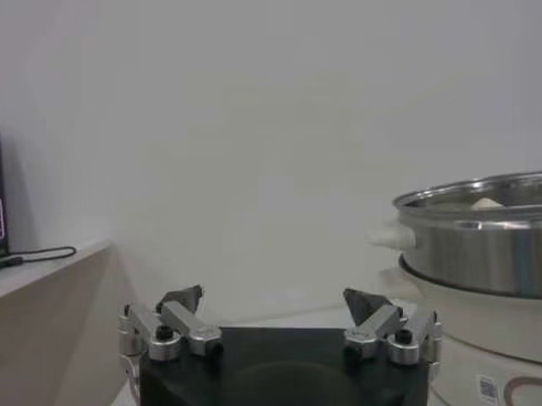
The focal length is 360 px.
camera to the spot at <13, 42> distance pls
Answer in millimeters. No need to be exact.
688
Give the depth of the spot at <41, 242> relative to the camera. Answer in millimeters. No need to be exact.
703
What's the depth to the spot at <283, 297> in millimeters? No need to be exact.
694
